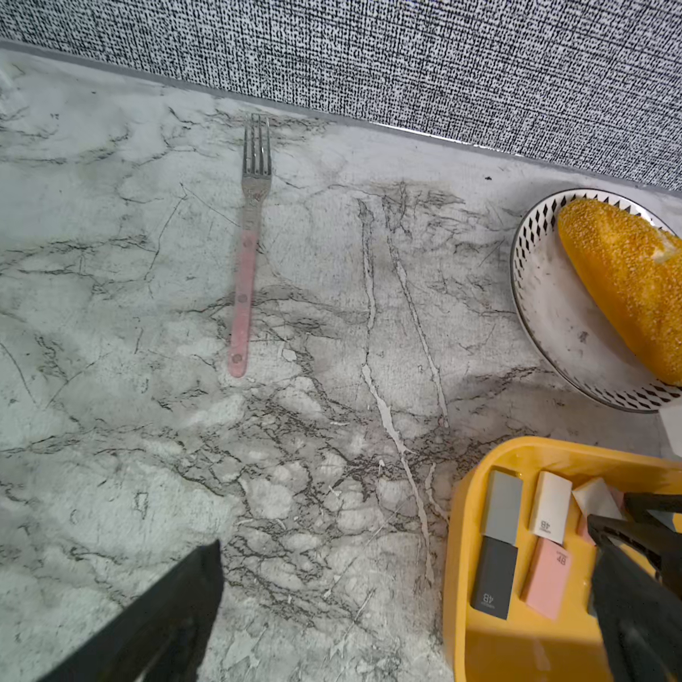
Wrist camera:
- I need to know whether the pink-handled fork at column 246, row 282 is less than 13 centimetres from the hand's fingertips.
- no
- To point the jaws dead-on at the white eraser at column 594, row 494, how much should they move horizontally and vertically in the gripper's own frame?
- right by 14.4 centimetres; down by 13.0 centimetres
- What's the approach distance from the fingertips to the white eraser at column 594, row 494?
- 14.3 centimetres
